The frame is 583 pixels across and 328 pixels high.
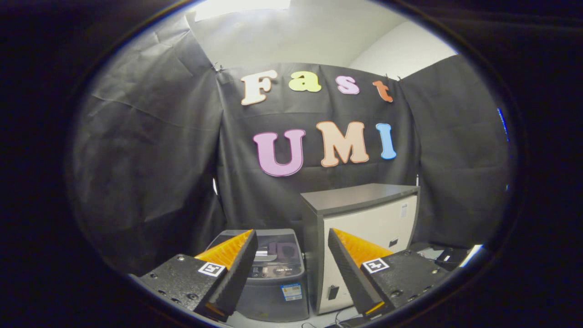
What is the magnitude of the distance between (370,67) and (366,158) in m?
1.264

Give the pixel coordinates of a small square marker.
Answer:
[212, 269]

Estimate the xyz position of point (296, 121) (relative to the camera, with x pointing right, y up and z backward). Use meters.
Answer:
(0.007, 0.307, -0.784)

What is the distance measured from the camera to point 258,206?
75.7 cm

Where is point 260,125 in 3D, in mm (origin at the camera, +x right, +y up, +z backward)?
(-193, 282, -770)

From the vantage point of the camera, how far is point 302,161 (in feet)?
2.556

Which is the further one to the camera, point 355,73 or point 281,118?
point 355,73

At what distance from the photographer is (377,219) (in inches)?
13.41

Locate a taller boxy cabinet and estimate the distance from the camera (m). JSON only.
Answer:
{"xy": [364, 227], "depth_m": 0.333}

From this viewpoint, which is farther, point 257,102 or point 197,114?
point 257,102

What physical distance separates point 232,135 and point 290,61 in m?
0.825

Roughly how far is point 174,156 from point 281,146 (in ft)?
1.735

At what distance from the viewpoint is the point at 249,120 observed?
0.760m

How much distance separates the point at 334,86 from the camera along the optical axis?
0.842 metres

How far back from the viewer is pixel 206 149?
0.605 m

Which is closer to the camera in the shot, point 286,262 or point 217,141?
point 286,262

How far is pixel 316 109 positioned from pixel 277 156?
39.0 cm

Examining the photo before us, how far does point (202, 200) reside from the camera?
1.909 ft

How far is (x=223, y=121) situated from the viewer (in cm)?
72.0

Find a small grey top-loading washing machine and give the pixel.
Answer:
(273, 291)
